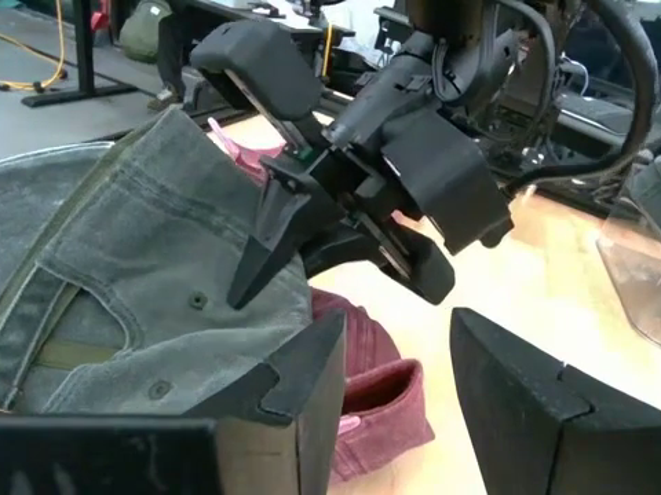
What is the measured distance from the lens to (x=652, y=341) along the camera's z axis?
0.404 meters

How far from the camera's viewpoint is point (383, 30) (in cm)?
124.8

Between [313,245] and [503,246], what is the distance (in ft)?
1.071

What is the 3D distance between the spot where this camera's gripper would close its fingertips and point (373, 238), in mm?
141

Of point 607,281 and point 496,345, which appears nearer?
point 496,345

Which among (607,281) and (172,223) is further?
(607,281)

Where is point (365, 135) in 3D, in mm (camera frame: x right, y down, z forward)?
(17, -54, 216)

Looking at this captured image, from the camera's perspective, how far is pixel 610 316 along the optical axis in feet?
1.380

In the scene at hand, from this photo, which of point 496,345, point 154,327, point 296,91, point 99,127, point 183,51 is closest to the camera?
point 496,345

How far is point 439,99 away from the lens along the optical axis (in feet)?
0.735

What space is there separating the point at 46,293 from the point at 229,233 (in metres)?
0.093

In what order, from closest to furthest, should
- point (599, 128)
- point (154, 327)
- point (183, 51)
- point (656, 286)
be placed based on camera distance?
point (154, 327) < point (656, 286) < point (599, 128) < point (183, 51)

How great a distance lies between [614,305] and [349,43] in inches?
81.03

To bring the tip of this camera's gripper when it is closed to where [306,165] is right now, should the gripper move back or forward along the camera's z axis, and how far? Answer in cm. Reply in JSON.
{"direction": "forward", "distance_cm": 11.4}

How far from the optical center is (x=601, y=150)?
38.44 inches

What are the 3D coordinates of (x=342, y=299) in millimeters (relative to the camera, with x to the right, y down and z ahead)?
(8, 34, 296)

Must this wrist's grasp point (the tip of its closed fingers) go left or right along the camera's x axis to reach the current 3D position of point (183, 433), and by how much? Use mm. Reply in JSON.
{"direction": "left", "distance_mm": 29}

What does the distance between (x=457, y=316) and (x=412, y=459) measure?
0.586ft

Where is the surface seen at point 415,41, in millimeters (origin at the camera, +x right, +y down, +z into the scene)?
(45, -108, 232)

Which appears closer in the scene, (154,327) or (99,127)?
(154,327)

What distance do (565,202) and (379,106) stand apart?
57.3 centimetres

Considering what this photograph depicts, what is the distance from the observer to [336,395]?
0.091m

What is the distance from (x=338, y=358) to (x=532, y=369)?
1.42 inches

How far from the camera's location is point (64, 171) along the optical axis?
23.8 cm

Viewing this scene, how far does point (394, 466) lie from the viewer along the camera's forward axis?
0.781 ft

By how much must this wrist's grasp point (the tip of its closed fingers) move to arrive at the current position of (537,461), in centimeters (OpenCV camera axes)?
(1.3, 1.2, -4.5)

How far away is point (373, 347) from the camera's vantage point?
11.16 inches
